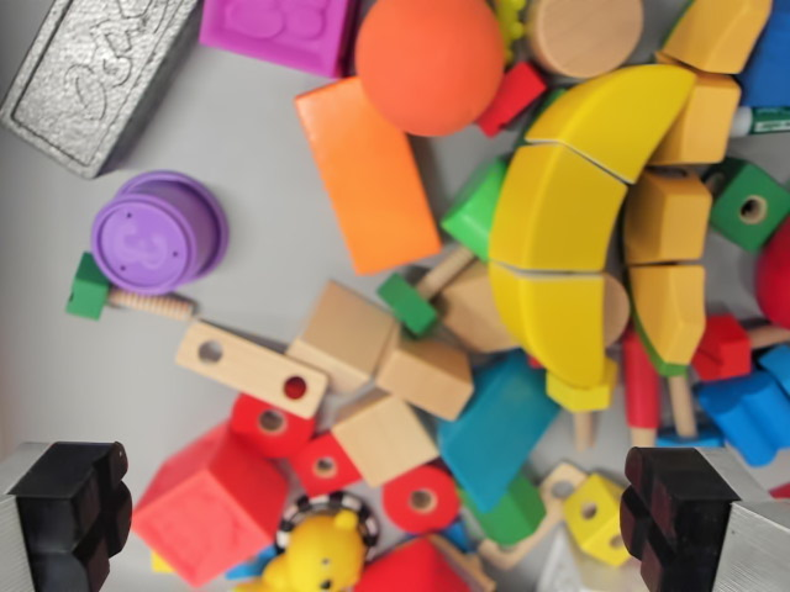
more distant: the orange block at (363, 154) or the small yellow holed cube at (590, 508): The small yellow holed cube.
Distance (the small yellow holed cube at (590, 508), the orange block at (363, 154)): 23.6 cm.
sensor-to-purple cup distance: 29.4 cm.
